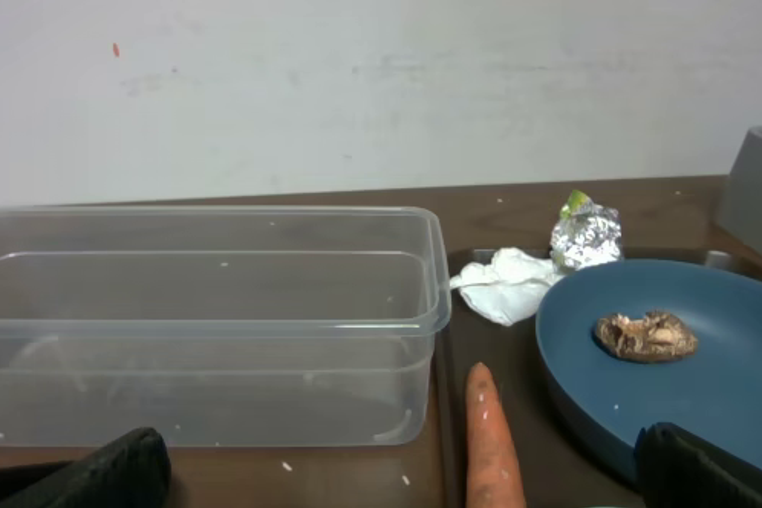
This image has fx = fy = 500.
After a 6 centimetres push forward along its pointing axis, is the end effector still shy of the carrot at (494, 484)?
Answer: Yes.
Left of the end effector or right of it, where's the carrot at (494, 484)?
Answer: Right.
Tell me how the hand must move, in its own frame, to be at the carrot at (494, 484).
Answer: Right: 4.4 centimetres; down: 12.2 centimetres; forward: 9.8 centimetres.
